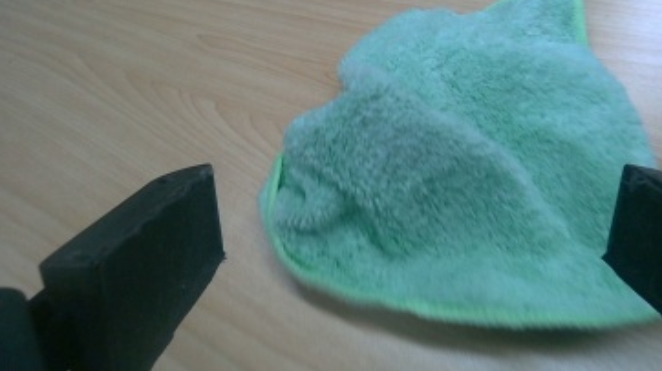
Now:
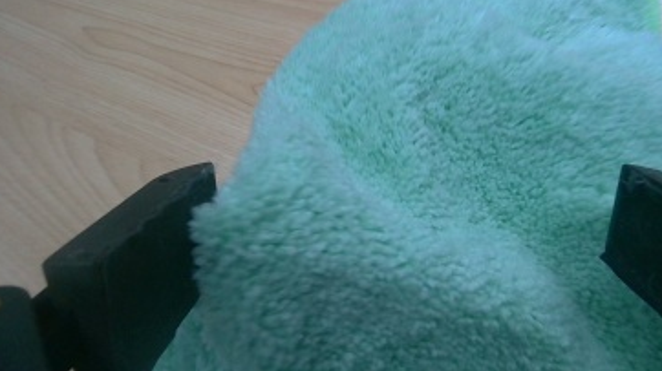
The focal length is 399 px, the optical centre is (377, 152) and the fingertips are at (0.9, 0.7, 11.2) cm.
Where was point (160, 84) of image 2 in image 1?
[258, 71]
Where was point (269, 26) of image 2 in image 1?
[334, 37]
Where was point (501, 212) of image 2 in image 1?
[487, 132]
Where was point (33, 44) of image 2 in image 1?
[162, 45]
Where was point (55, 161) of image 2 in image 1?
[188, 115]
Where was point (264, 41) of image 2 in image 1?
[331, 46]
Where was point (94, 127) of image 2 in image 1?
[213, 95]
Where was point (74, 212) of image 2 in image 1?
[205, 144]
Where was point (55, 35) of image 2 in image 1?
[178, 40]
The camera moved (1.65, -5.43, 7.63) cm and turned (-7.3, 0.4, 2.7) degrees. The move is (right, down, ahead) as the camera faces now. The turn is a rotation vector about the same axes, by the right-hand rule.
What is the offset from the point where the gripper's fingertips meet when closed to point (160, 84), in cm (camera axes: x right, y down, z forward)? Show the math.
Same point in image 1: (258, 71)
Lens distortion: small
With the camera's turn undone = (258, 71) rotated by (7.3, -0.4, -2.7) degrees = (246, 22)
Disparity in x = 246 - 160 = 86 px
Pixels from centre = 246 - 377 = -131 px
Depth = (focal length · move right - pixels from centre · move ahead) / disparity = (399 · 1.65 - (-131) · 7.63) / 86 = (658.35 - (-999.53)) / 86 = 1657.88 / 86 = 19.3 cm
Right of the camera = (x - centre x) · depth / focal length = (160 - 377) · 19.3 / 399 = -10.5 cm
Down from the camera = (y - centre y) · depth / focal length = (84 - 152) · 19.3 / 399 = -3.3 cm
From the fingertips = (right, down, depth) - fingertips = (-10.5, -3.3, 19.3) - (0.9, 0.7, 11.2) = (-11.4, -4.0, 8.1) cm
Between the fingers? no
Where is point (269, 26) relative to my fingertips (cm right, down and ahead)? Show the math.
Same point in image 1: (334, 37)
Lens distortion: small
With the camera's turn undone = (334, 37) rotated by (7.3, -0.4, -2.7) degrees = (322, -18)
Disparity in x = 322 - 269 = 53 px
Pixels from centre = 322 - 377 = -55 px
Depth = (focal length · move right - pixels from centre · move ahead) / disparity = (399 · 1.65 - (-55) · 7.63) / 53 = (658.35 - (-419.65)) / 53 = 1078 / 53 = 20.3 cm
Right of the camera = (x - centre x) · depth / focal length = (269 - 377) · 20.3 / 399 = -5.5 cm
Down from the camera = (y - centre y) · depth / focal length = (26 - 152) · 20.3 / 399 = -6.4 cm
From the fingertips = (right, down, depth) - fingertips = (-5.5, -6.4, 20.3) - (0.9, 0.7, 11.2) = (-6.4, -7.1, 9.1) cm
Between the fingers? no
